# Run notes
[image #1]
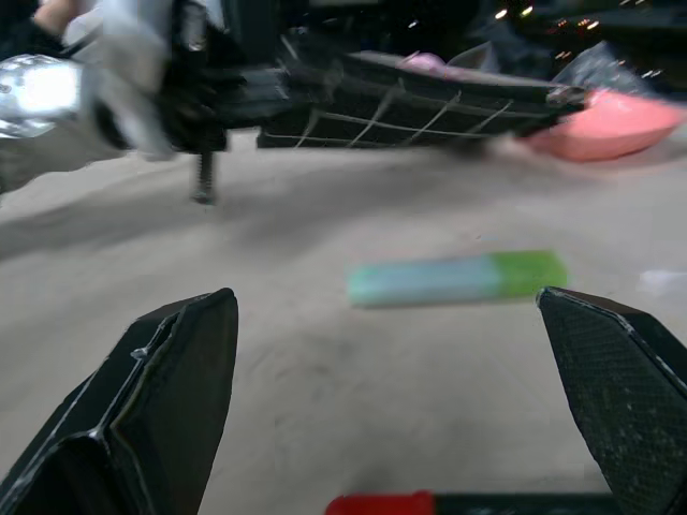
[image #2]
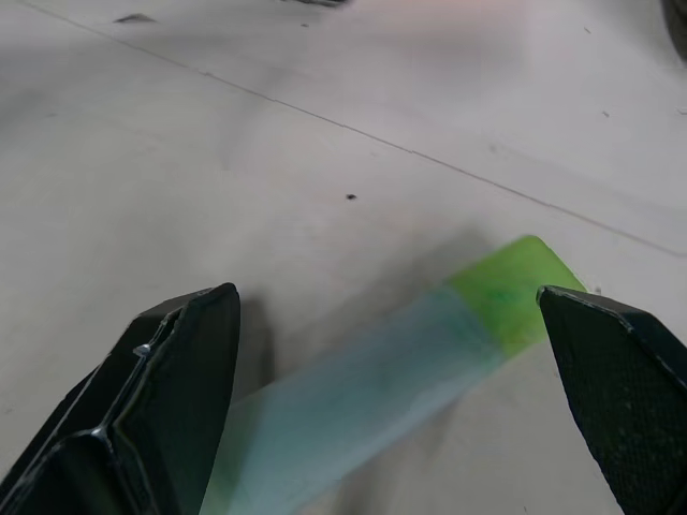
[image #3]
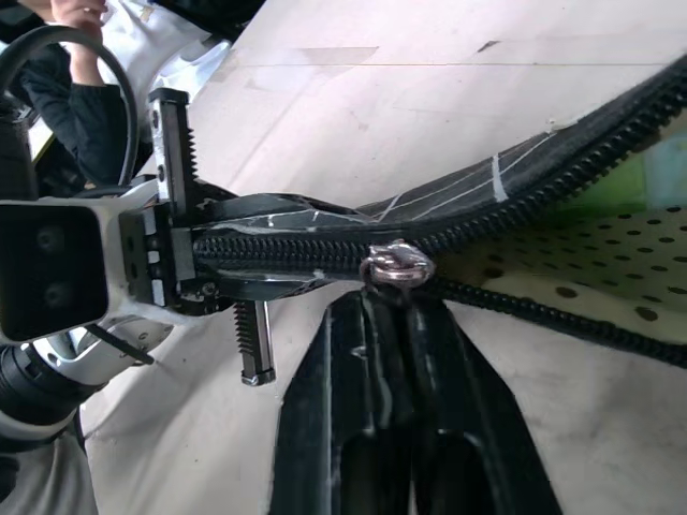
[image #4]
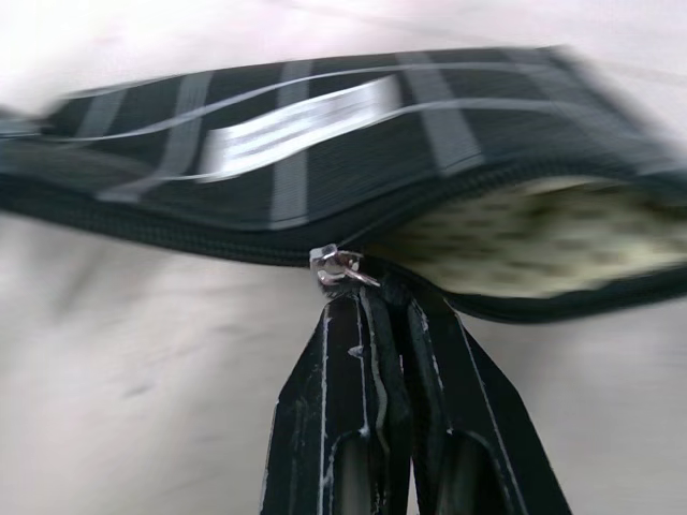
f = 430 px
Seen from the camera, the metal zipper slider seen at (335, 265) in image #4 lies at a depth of 87 mm.
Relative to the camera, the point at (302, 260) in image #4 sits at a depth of 94 mm.
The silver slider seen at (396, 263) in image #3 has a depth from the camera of 77 mm.
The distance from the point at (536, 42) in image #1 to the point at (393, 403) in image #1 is 1033 mm.
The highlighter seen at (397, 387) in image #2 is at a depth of 95 mm.
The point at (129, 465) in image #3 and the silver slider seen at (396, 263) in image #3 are 298 mm apart.
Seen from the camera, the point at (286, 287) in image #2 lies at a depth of 115 mm.
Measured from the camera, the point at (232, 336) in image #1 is 94 mm away.
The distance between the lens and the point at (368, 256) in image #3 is 81 mm.
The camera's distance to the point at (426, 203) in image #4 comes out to 92 mm.
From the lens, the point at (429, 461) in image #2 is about 95 mm away.
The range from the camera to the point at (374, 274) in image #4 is 86 mm.
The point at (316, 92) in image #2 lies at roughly 162 mm from the camera.
